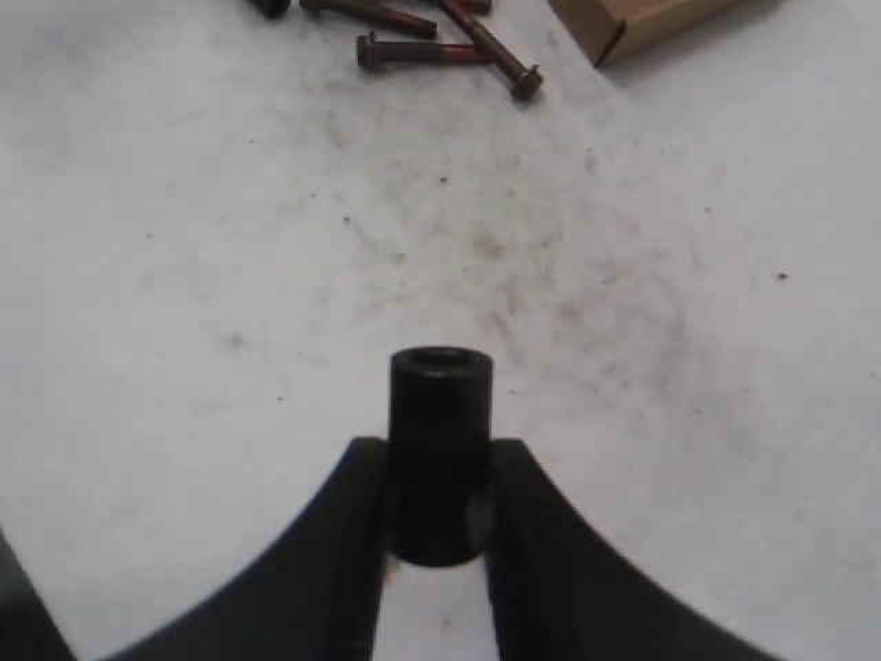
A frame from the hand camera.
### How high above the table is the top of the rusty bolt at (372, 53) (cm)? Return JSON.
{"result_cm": 1.6}

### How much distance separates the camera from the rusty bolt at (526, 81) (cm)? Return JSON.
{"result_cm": 35.6}

